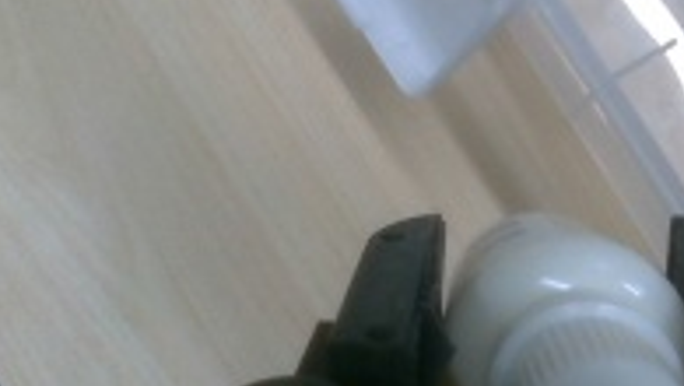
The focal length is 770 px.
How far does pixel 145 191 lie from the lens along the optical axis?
27.7cm

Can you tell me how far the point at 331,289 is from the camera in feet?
0.873

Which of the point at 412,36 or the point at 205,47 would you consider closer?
the point at 412,36

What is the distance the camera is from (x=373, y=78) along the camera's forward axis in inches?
10.35

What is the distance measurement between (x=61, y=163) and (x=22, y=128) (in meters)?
0.018

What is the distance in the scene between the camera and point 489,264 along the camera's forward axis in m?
0.091

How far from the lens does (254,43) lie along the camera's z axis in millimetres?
270

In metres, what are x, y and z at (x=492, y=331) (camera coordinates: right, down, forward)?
(0.017, 0.016, 0.084)

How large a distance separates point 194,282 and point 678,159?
0.562 feet

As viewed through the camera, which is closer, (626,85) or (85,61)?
(626,85)

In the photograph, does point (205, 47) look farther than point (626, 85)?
Yes

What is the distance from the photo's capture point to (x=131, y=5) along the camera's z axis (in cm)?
27.7

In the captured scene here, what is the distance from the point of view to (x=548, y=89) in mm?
253

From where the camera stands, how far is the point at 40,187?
283mm

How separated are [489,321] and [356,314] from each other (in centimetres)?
1.6

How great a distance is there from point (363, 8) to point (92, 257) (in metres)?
0.136

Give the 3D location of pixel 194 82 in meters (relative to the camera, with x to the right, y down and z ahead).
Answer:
(-0.048, -0.037, 0.273)

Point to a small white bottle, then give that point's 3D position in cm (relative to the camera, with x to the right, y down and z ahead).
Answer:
(566, 377), at (2.2, 1.8, 7.1)
